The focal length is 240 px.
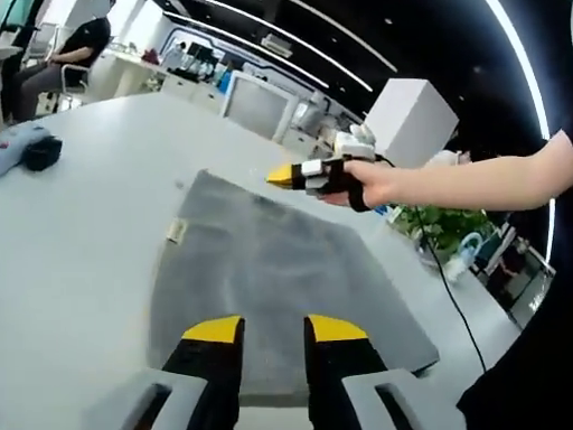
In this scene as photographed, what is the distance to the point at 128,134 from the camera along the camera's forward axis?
361mm

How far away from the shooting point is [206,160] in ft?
1.504

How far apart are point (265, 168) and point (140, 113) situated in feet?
1.259

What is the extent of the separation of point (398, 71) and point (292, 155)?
12.092ft

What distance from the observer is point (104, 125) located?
13.21 inches

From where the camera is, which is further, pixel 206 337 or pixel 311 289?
pixel 311 289

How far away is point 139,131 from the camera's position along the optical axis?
0.402m

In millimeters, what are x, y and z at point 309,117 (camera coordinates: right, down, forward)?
(359, -1514, 3451)

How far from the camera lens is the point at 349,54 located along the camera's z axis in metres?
3.816

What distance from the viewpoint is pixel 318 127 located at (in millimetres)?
3601

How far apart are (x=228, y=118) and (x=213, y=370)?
4.783 feet

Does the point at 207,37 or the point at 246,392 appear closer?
the point at 246,392

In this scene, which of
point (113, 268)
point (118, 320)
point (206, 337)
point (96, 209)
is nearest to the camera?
point (206, 337)

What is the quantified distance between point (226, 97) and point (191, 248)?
128.8 cm

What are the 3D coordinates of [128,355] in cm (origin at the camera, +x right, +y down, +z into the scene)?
(-10.2, 9.2, 10.8)

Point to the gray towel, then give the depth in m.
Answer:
[271, 273], 0.264 m

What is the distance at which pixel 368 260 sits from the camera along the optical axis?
1.486ft

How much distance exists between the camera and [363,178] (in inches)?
13.40
